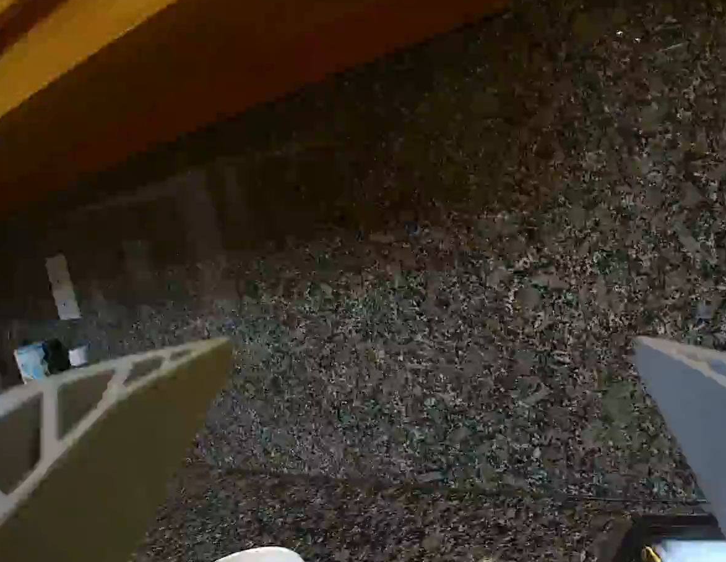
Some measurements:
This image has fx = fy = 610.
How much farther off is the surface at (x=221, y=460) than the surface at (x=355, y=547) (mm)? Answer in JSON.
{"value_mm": 282}
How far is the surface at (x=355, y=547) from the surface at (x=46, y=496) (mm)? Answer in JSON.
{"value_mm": 585}
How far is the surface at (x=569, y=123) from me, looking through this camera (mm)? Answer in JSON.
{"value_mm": 477}
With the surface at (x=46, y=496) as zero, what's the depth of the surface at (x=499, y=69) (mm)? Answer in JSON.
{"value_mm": 427}
